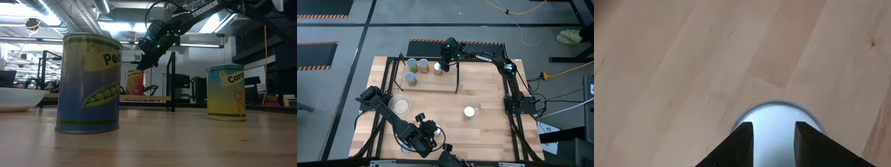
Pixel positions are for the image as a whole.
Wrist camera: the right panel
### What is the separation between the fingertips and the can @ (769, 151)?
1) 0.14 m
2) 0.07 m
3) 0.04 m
2

